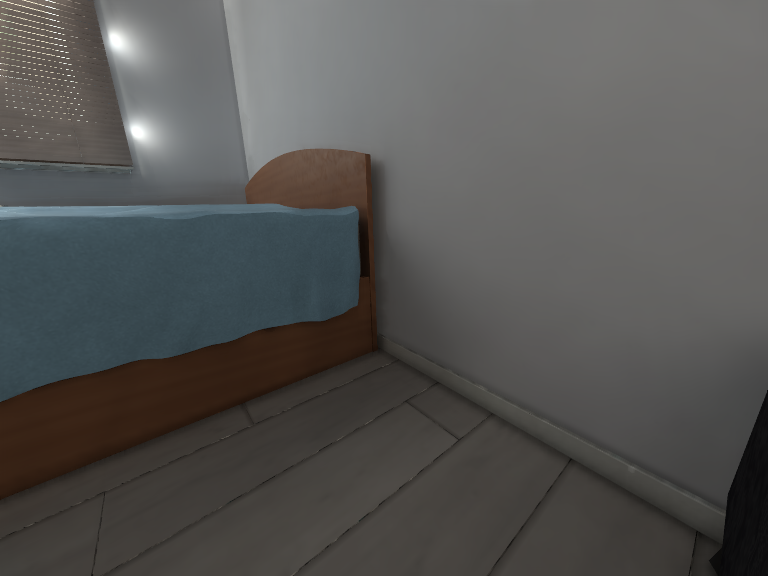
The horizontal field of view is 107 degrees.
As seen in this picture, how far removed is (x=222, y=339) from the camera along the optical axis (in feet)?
2.46

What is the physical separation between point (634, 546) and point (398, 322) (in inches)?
28.67

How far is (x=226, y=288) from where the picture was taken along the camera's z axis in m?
0.74

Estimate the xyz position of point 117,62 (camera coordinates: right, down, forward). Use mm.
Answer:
(-1489, -1260, 1594)

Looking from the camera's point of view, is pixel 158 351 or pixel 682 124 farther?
pixel 158 351

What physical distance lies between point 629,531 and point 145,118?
263.0cm

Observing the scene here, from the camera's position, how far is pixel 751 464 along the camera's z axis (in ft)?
1.02

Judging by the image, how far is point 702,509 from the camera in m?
0.47

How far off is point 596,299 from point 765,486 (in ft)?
1.11

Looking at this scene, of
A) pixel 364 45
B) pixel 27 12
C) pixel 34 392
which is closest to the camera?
pixel 34 392

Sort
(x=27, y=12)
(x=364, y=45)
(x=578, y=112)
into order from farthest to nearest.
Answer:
(x=27, y=12) > (x=364, y=45) > (x=578, y=112)

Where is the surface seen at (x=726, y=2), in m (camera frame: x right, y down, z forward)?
(0.439, -0.366, 0.366)

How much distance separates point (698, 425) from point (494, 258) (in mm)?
441

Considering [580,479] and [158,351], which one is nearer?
[580,479]

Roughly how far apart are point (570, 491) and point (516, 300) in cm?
38.3

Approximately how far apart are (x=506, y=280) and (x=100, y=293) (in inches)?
34.57

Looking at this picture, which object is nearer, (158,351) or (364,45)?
(158,351)

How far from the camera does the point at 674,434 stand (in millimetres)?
486

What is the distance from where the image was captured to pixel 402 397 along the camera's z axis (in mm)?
835

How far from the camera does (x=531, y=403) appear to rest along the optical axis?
0.68m

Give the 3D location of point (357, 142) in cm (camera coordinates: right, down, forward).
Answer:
(-9.4, -51.8, 101.6)

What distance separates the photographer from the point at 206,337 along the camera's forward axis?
0.73 m

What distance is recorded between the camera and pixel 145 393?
0.68 m
